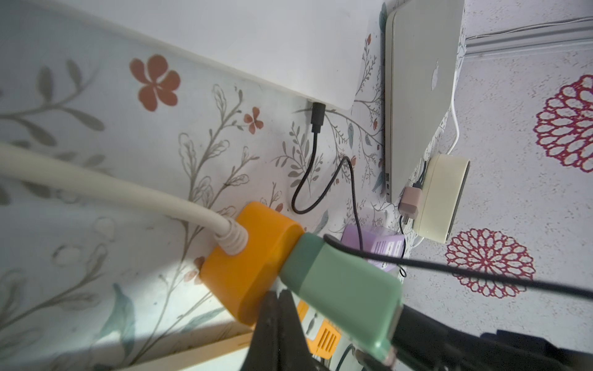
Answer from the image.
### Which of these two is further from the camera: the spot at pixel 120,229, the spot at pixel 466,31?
The spot at pixel 466,31

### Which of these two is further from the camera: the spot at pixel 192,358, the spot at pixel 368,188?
The spot at pixel 368,188

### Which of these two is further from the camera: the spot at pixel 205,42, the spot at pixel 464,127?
The spot at pixel 464,127

